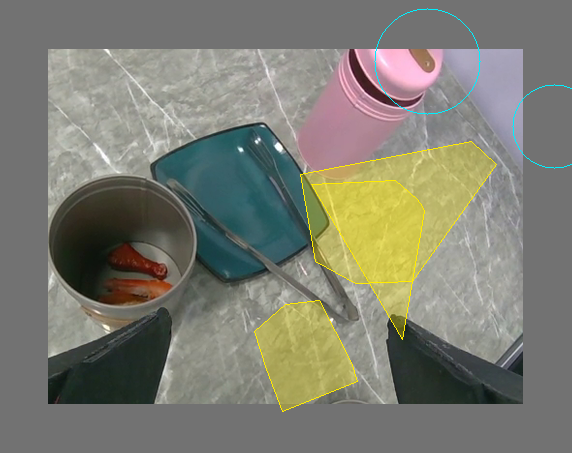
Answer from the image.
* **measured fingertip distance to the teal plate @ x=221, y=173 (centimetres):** 36.7
